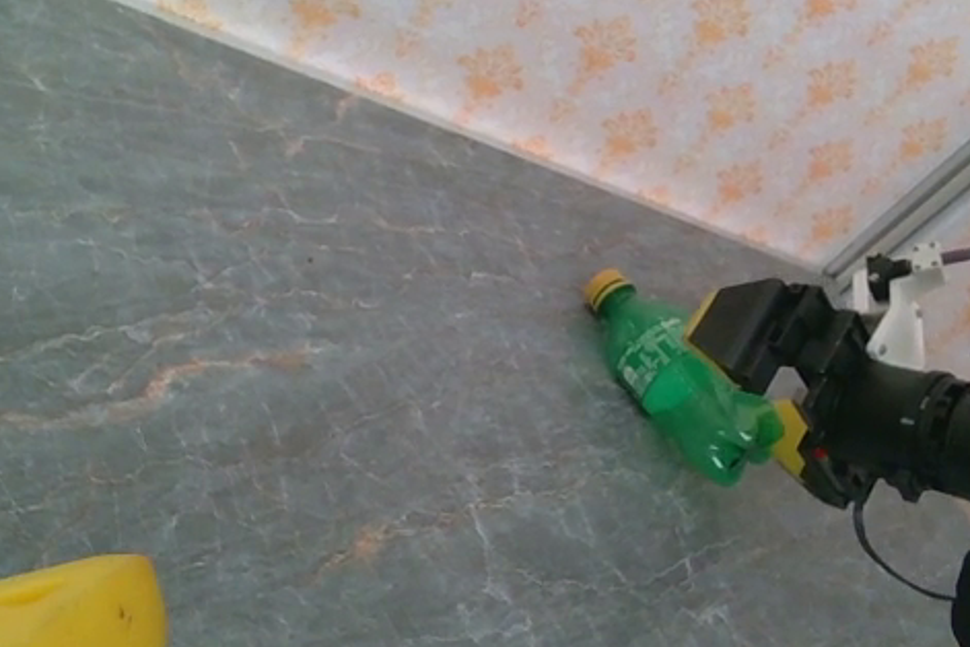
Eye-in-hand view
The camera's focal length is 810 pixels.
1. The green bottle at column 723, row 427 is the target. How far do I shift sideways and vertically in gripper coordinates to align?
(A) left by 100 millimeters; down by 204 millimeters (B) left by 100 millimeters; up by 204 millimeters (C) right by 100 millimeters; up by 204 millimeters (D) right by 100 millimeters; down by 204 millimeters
D
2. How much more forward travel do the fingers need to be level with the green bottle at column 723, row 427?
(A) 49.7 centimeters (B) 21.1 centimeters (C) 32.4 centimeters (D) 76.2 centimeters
C
